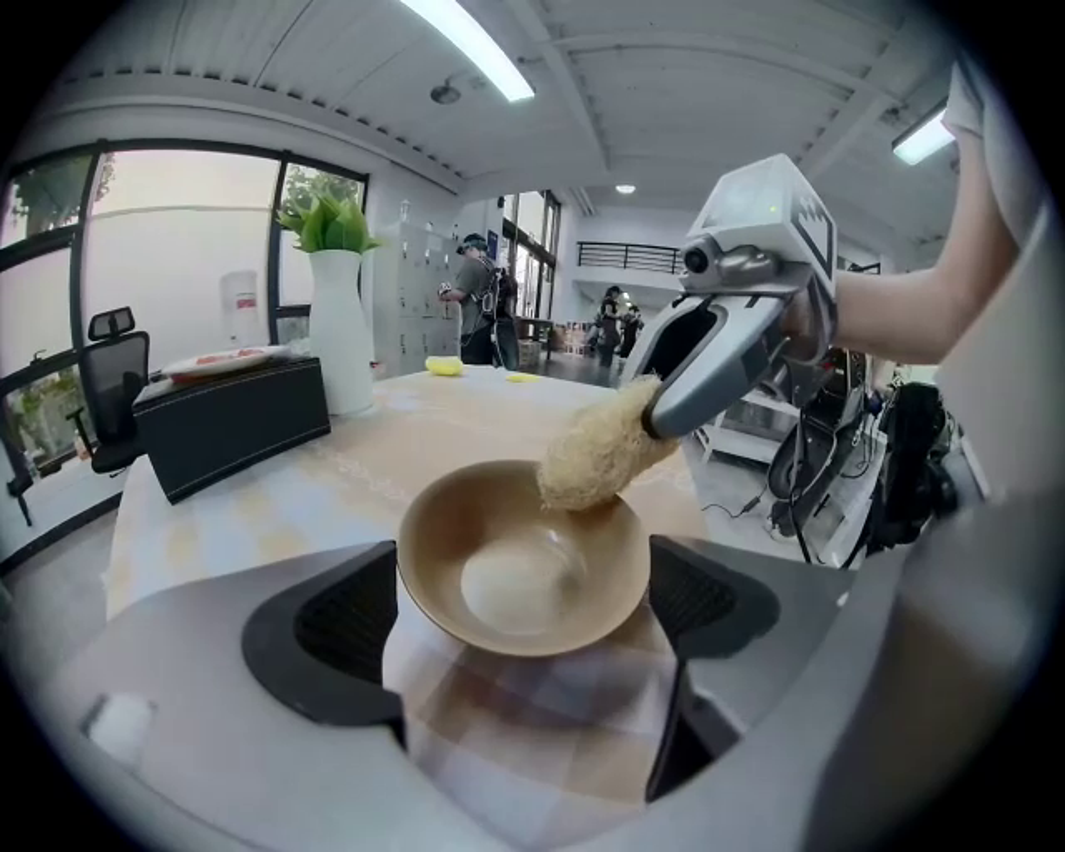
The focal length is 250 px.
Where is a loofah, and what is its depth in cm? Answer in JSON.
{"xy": [604, 448], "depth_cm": 12.0}
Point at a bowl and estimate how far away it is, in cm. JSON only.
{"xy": [520, 578], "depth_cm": 12.9}
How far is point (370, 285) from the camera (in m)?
2.184
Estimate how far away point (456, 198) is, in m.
2.632
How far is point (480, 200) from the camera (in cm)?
265.0
